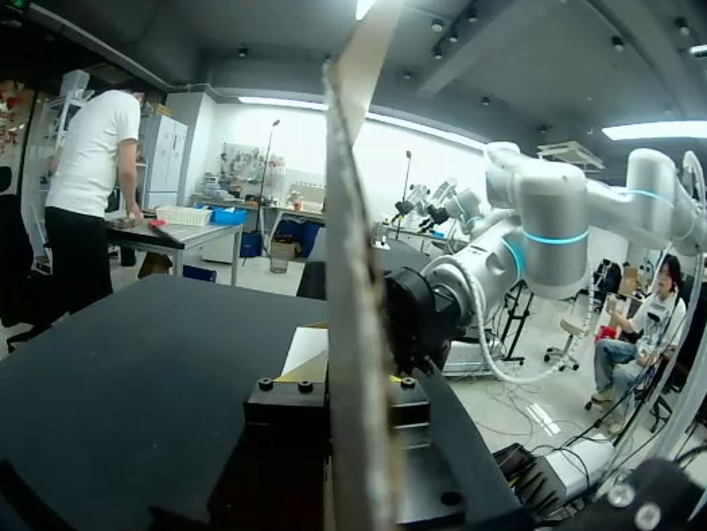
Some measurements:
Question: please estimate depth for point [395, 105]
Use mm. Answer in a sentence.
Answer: The estimated depth of point [395, 105] from the camera is 3878 mm.

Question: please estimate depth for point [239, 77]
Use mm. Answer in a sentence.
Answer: The estimated depth of point [239, 77] from the camera is 3461 mm.

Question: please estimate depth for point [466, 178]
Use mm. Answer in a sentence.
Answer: The estimated depth of point [466, 178] from the camera is 4785 mm.

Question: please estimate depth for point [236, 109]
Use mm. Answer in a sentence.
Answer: The estimated depth of point [236, 109] from the camera is 4062 mm.

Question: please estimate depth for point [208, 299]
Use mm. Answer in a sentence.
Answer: The estimated depth of point [208, 299] from the camera is 583 mm.

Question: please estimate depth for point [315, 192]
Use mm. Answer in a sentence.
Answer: The estimated depth of point [315, 192] from the camera is 4434 mm.

